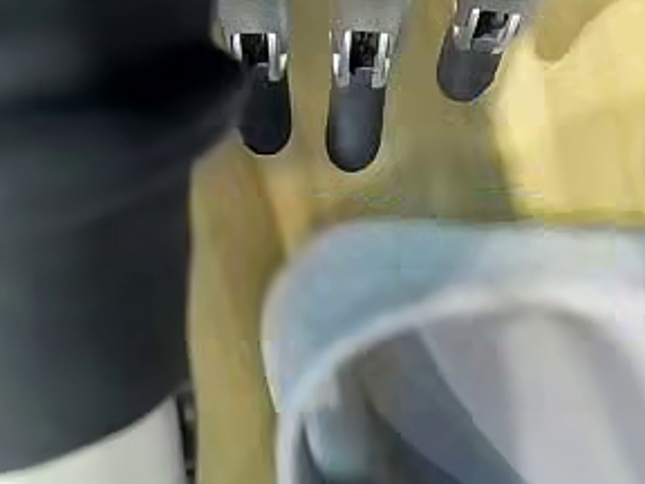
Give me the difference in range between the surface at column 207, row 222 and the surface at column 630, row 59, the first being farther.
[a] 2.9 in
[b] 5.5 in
[b] 5.5 in
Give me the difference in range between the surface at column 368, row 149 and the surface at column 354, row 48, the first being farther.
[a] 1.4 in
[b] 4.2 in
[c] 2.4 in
[a] 1.4 in
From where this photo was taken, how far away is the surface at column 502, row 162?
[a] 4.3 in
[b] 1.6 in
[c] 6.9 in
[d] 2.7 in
[c] 6.9 in
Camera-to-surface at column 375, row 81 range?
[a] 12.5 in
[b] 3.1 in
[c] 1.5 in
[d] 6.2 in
[d] 6.2 in
